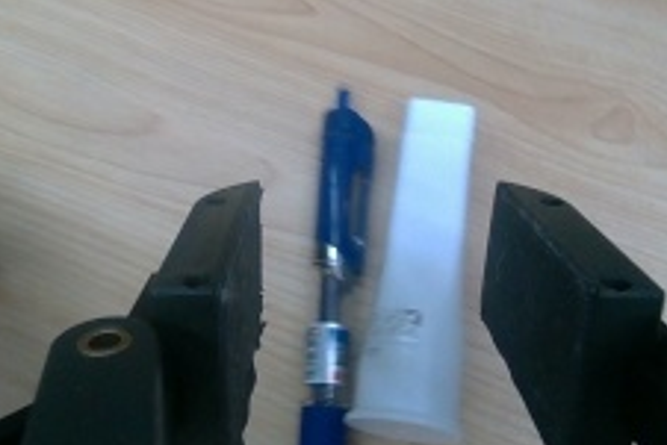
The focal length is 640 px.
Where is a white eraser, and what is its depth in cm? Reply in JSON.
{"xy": [405, 408], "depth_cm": 13.9}
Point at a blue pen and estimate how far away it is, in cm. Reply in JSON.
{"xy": [346, 134], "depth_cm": 18.6}
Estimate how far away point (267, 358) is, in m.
0.170
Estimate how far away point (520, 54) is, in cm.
20.8
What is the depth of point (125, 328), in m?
0.070
